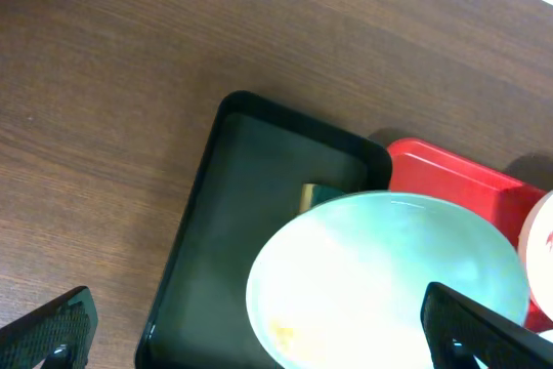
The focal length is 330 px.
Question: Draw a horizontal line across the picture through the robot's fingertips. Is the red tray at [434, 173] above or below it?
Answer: above

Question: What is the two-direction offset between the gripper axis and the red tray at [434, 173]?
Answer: right by 8.3in, down by 3.6in

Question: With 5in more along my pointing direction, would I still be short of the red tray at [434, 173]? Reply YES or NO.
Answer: YES

